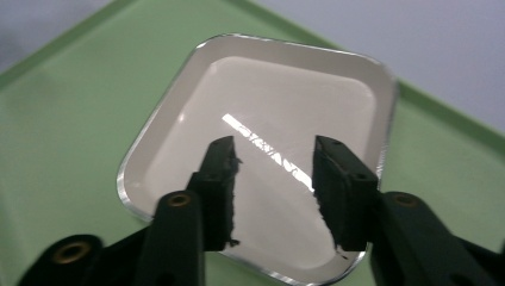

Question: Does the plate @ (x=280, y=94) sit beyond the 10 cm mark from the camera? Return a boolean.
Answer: True

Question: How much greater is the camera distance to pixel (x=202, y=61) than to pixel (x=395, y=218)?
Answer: 15.3 cm.

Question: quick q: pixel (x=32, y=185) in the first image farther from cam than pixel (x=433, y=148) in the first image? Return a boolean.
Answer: True

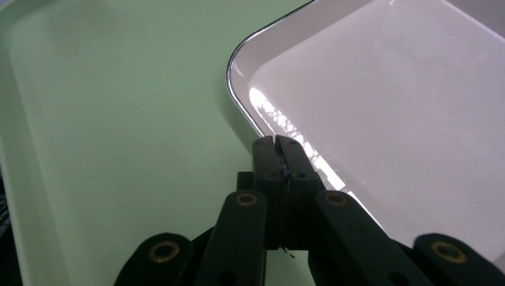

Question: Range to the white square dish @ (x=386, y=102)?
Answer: 13.4 cm.

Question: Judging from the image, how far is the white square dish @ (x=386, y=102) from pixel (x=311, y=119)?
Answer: 4.0 cm.

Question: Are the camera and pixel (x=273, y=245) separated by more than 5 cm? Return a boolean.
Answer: True

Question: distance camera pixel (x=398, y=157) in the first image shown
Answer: 15.8 cm.

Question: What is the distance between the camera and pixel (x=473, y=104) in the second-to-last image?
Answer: 17.0 cm.

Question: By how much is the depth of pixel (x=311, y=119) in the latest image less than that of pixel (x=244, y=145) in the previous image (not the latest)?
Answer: 4.5 cm.

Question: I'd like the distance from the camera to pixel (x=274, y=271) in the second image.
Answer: 11.0 cm.

